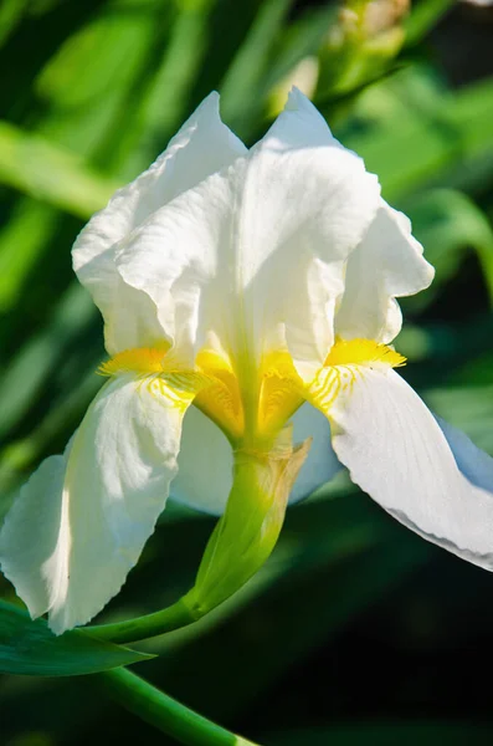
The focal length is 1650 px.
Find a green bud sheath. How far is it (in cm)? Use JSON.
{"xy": [248, 520], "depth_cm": 35.6}
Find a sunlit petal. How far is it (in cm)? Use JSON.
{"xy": [135, 208], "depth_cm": 36.4}
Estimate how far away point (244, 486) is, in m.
0.361
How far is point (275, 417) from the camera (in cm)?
37.0
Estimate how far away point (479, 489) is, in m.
0.361
